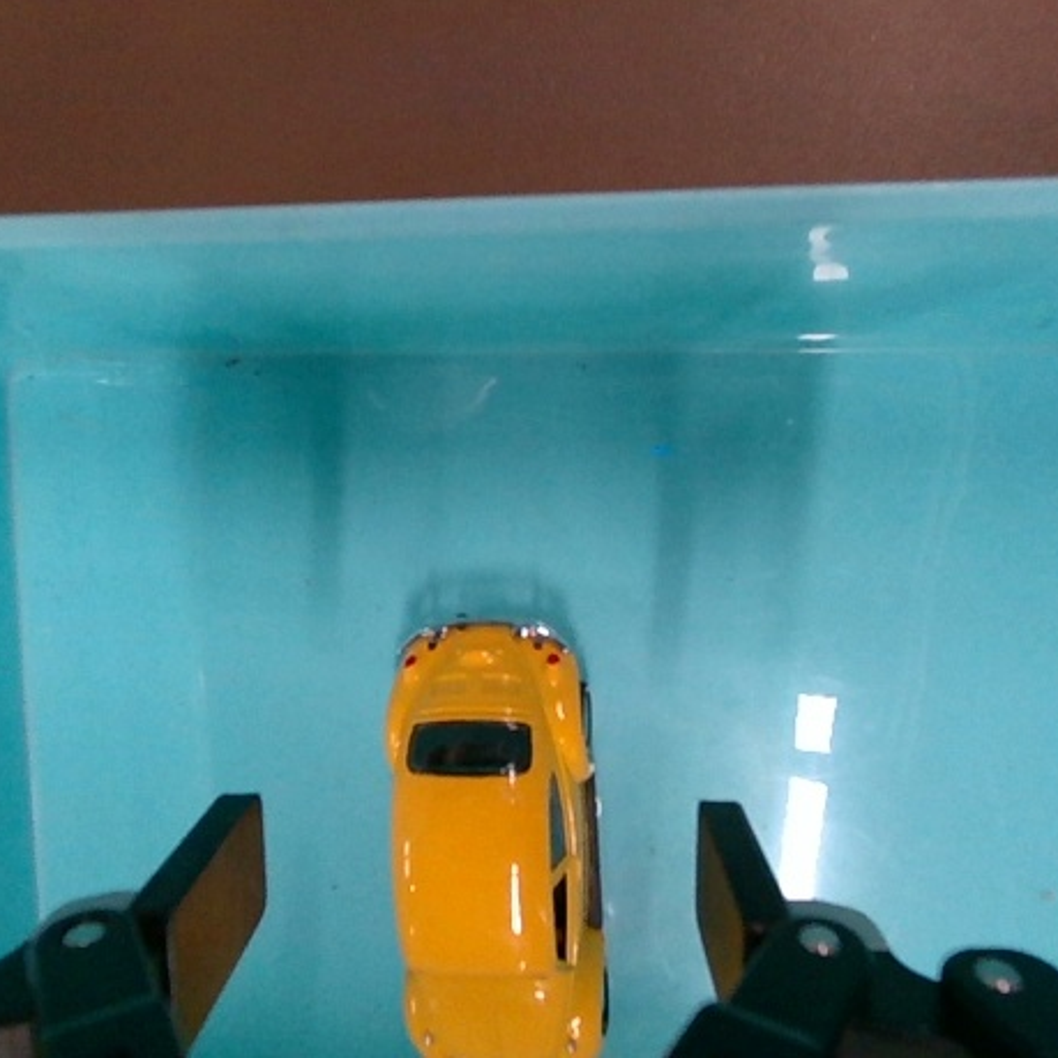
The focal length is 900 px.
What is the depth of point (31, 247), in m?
0.121
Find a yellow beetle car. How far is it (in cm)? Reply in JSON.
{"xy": [492, 833], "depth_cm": 18.0}
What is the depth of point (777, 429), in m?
0.196
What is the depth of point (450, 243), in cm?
12.2
